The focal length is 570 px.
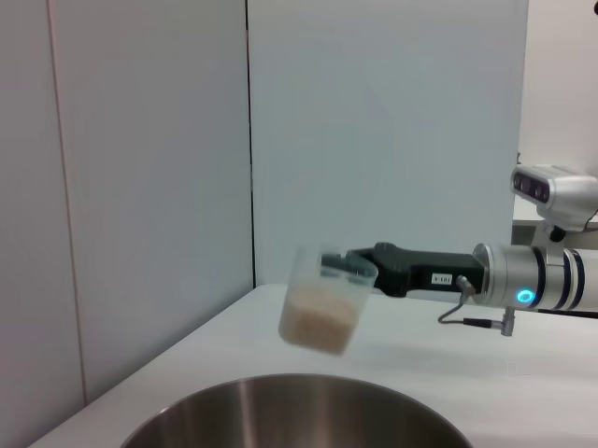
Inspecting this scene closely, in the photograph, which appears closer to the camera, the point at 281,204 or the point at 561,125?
the point at 281,204

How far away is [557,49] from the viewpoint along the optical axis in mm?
2312

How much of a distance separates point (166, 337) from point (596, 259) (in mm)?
493

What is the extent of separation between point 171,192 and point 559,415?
0.489 m

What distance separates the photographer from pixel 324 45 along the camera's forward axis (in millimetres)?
833

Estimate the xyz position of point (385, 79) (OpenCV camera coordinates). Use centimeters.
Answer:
(13.3, -21.0, 81.7)

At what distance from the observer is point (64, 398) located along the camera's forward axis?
1.848ft

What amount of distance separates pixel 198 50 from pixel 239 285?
366 mm

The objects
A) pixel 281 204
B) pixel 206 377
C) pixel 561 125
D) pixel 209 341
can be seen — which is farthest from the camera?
pixel 561 125

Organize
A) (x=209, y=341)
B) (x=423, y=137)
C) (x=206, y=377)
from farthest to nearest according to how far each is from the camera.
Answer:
(x=423, y=137), (x=209, y=341), (x=206, y=377)

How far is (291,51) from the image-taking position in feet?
2.792

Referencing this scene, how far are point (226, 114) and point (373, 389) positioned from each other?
513 millimetres

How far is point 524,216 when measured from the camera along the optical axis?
1.730 m

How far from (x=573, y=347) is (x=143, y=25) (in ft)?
2.061

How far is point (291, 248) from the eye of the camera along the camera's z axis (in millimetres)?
930

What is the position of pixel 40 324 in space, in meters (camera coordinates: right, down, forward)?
(-0.232, 0.090, 0.528)

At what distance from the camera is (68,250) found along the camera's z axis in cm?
55.2

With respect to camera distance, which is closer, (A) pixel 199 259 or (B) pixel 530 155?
(A) pixel 199 259

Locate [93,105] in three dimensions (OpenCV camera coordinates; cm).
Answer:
(-19.7, -12.0, 56.7)

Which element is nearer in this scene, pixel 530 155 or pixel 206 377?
pixel 206 377

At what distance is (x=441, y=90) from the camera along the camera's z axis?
796 mm

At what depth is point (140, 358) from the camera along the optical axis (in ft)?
2.215

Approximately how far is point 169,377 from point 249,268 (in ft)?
1.074
